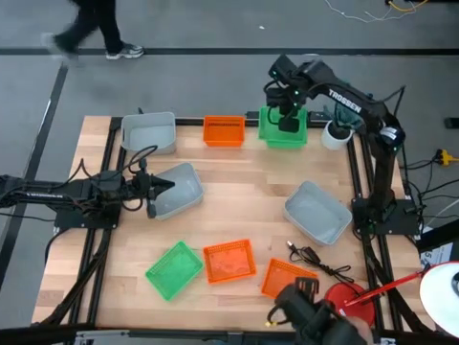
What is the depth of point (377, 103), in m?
0.716
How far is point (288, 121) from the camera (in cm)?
92.3
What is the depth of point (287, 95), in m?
0.895
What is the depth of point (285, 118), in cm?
92.4
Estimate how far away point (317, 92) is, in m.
0.785
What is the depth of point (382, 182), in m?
0.847
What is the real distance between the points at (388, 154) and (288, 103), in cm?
31.8
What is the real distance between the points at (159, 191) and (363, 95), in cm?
61.7
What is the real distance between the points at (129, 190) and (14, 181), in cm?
29.2
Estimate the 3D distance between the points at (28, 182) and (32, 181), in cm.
1.1
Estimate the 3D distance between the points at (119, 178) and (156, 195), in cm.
12.9
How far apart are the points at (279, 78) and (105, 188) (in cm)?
55.8
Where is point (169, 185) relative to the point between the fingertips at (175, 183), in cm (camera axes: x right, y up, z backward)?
-1.5, -0.5, 1.6
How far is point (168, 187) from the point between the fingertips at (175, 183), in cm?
2.8
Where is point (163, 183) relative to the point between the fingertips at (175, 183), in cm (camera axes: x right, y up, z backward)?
-3.6, 0.1, 1.6
